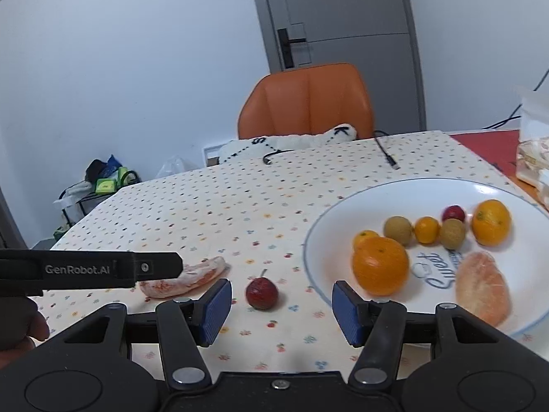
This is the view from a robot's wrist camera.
1. Which is narrower in reality: the bigger orange at (x=381, y=263) or the small red fruit at (x=261, y=291)?
small red fruit
2. The small red fruit at (x=261, y=291): which way does the white bowl at (x=533, y=259) have to move to get there, right or left?
left
3. In terms of the image's left and right, which way does the white bowl at (x=533, y=259) go to reach the bigger orange at (x=381, y=263)?
left
4. Left or right: which way does the peeled pomelo segment at (x=482, y=291) travel to reach the small red fruit at (x=261, y=291) in this shot?
left
